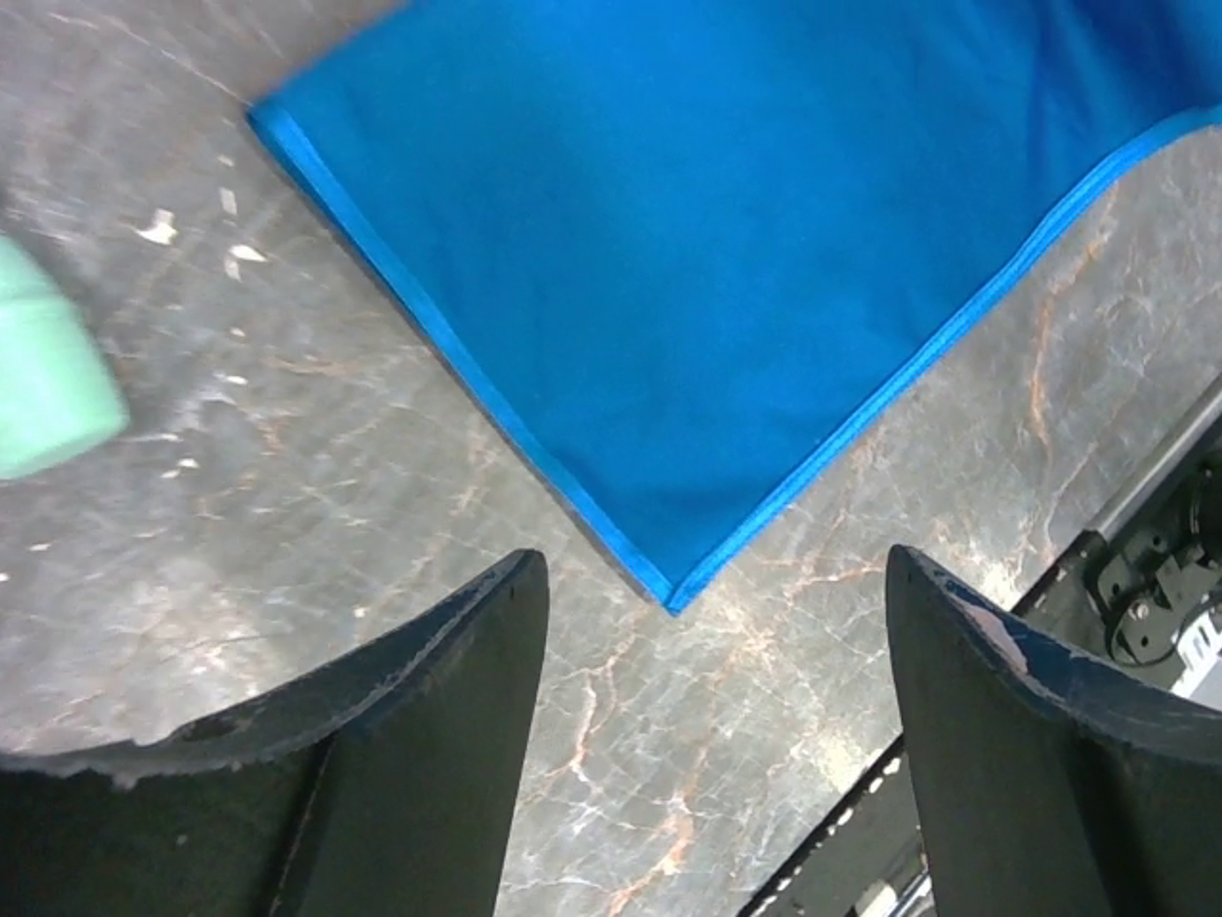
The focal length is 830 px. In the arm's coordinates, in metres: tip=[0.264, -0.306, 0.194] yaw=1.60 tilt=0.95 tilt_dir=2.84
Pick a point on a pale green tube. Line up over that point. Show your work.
Pale green tube: at (4, 373)
Going straight down, the gripper lands at: (518, 507)
Gap right in the image ≈ -0.143 m
Gap up in the image ≈ 0.042 m
Image right, in the arm's axes = (cos(yaw), sin(yaw)) = (cos(1.60), sin(1.60)) = (-0.029, 1.000)
Image up, in the arm's axes = (-sin(yaw), cos(yaw)) = (-1.000, -0.029)
Move = gap right × image right + gap up × image up = -0.143 × (-0.029, 1.000) + 0.042 × (-1.000, -0.029) = (-0.038, -0.144) m
Target = tip + move = (0.264, -0.306) + (-0.038, -0.144) = (0.226, -0.450) m
Length of the move = √((-0.038)² + (-0.144)²) = 0.149 m
Lined up already (within 0.02 m)? 0.149 ≥ 0.02, so no
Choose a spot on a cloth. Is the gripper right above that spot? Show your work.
Cloth: at (690, 205)
Going straight down, the gripper lands at: (518, 507)
Gap right in the image ≈ 0.070 m
Gap up in the image ≈ 0.122 m
Image right, in the arm's axes = (cos(yaw), sin(yaw)) = (cos(1.60), sin(1.60)) = (-0.029, 1.000)
Image up, in the arm's axes = (-sin(yaw), cos(yaw)) = (-1.000, -0.029)
Move = gap right × image right + gap up × image up = 0.070 × (-0.029, 1.000) + 0.122 × (-1.000, -0.029) = (-0.124, 0.066) m
Target = tip + move = (0.264, -0.306) + (-0.124, 0.066) = (0.140, -0.240) m
Length of the move = √((-0.124)² + 0.066²) = 0.140 m
Lined up (within 0.02 m)? 0.140 ≥ 0.02, so no
